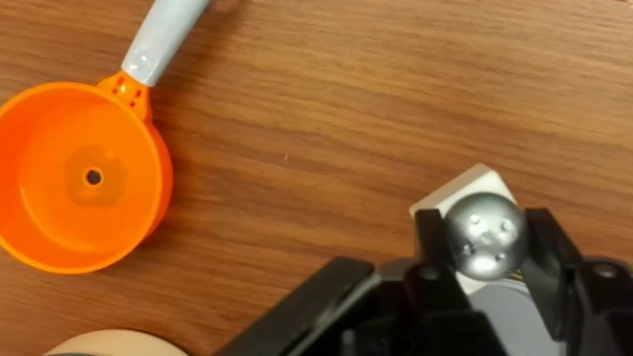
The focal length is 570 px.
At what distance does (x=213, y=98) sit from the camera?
294mm

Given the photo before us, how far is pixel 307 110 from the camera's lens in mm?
285

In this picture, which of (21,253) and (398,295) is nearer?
(398,295)

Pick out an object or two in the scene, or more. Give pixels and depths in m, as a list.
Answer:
- pot [59,204]: 0.310 m

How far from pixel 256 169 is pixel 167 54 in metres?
0.068

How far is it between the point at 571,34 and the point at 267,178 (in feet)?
0.531

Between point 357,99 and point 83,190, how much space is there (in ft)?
0.487

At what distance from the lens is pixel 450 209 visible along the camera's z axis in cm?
16.2

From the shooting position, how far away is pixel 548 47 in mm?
256

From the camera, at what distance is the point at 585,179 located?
0.259 meters

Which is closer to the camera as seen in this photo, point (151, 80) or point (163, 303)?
point (151, 80)

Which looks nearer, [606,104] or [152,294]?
[606,104]

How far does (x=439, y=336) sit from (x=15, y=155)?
0.886ft

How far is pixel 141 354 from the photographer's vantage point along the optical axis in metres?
0.285

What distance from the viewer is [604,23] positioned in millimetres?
250

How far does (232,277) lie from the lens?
30.3 cm

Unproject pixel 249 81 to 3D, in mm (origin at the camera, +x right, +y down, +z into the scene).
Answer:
(-32, -48, 289)

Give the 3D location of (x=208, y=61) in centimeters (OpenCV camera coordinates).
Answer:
(-5.3, -5.8, 29.3)
